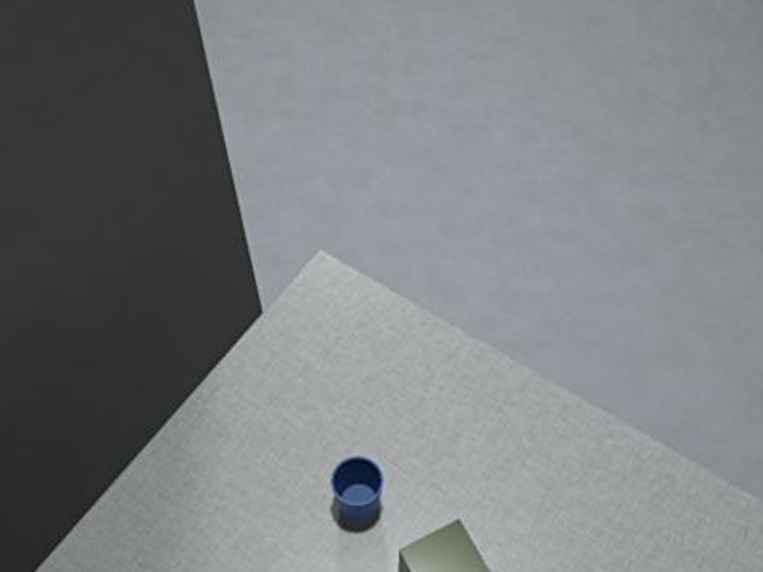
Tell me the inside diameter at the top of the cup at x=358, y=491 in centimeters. 5
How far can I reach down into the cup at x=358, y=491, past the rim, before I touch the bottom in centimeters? 5
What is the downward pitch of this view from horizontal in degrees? 56
